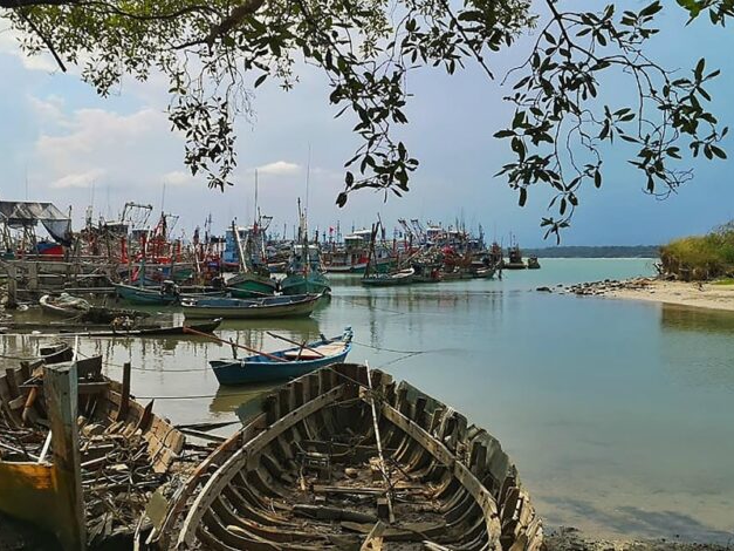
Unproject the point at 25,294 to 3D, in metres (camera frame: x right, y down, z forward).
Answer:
(-15.79, 0.89, 34.15)

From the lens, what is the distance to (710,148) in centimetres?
387

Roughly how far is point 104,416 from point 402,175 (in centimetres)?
629

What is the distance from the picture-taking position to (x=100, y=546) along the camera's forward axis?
604cm

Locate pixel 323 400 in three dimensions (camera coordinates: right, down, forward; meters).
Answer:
(-0.49, 1.40, 8.26)

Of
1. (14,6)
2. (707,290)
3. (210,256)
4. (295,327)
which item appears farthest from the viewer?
(210,256)

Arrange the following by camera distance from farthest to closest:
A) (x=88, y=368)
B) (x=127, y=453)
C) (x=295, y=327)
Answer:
(x=295, y=327), (x=88, y=368), (x=127, y=453)

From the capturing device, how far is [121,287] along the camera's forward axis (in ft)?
122

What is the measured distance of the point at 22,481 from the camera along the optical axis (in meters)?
6.01

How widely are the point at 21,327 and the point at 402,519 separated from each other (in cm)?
2105

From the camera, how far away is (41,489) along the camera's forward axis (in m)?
5.90

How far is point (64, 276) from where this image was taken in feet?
126

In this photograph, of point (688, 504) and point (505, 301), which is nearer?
point (688, 504)

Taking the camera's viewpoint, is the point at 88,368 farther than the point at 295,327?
No

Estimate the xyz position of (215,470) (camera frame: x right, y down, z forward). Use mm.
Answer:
(-1302, 1681, 6354)

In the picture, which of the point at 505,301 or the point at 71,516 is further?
the point at 505,301

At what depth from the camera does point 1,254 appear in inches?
1748

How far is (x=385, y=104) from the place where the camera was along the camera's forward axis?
4319 mm

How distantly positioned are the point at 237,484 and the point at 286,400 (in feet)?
5.66

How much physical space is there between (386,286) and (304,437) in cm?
5221

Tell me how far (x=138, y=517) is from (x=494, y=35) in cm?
496

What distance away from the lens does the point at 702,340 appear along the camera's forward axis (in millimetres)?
26649

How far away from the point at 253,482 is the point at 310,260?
43.2 m
